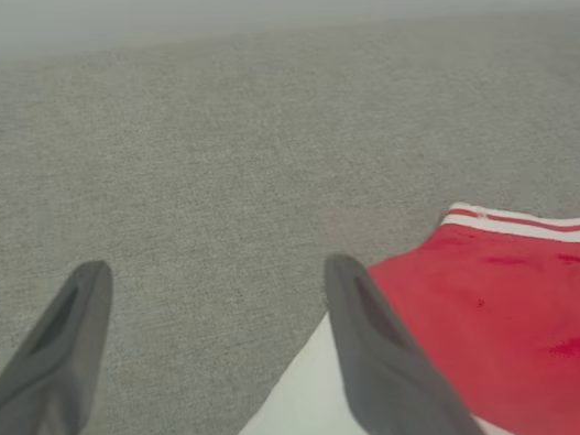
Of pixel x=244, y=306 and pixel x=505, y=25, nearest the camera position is pixel x=244, y=306.
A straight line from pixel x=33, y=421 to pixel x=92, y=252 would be 19.6 centimeters long.
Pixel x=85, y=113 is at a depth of 32.7 centimeters.
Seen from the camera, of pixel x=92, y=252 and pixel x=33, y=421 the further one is pixel x=92, y=252.
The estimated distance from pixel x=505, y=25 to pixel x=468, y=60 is 7.7 centimeters.
